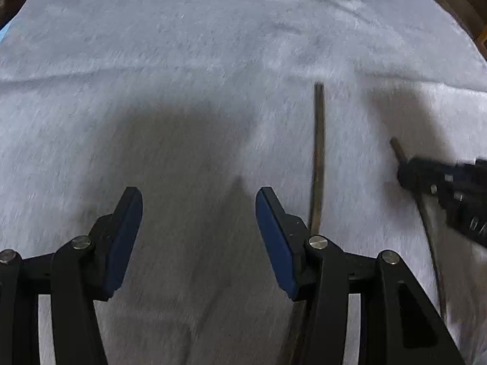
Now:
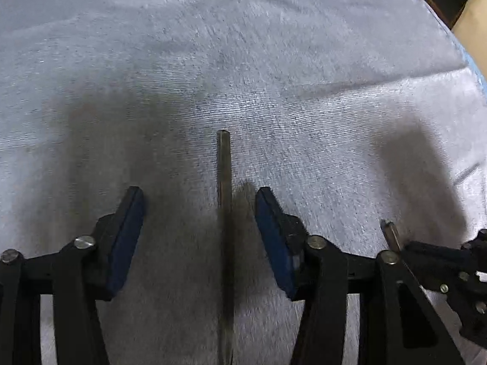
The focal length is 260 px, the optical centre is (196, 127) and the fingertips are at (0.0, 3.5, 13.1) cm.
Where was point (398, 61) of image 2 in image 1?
[437, 71]
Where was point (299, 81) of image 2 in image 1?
[366, 66]
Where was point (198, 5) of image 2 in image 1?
[300, 4]
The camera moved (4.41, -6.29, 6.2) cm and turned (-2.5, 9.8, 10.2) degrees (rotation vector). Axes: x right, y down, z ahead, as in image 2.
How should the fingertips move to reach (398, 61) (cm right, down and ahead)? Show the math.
In image 1: (437, 71)
Lens distortion: too large to triangulate
Depth ≈ 19.6 cm
Right of the camera ≈ 20.2 cm
Down from the camera ≈ -6.6 cm
From the fingertips = (right, down, depth) - fingertips = (20.2, -6.6, 19.6) - (0.0, 3.5, 13.1) = (20.2, -10.1, 6.5) cm
Between the fingers? no
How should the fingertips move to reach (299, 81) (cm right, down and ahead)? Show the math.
In image 1: (366, 66)
Lens distortion: too large to triangulate
Depth ≈ 17.0 cm
Right of the camera ≈ 7.2 cm
Down from the camera ≈ -3.2 cm
From the fingertips = (right, down, depth) - fingertips = (7.2, -3.2, 17.0) - (0.0, 3.5, 13.1) = (7.2, -6.7, 3.9) cm
Between the fingers? no
